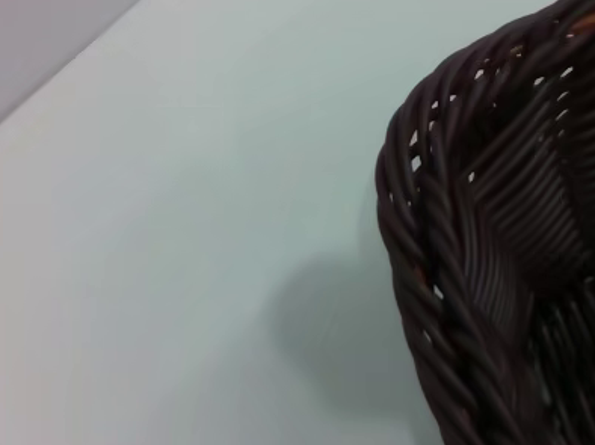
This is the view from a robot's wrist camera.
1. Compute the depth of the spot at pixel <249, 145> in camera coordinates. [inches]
14.1 inches.
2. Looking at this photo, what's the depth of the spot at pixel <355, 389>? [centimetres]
31.4 centimetres.
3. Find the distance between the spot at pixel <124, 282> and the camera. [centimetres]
35.2 centimetres.
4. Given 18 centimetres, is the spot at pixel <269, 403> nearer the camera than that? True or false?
False.
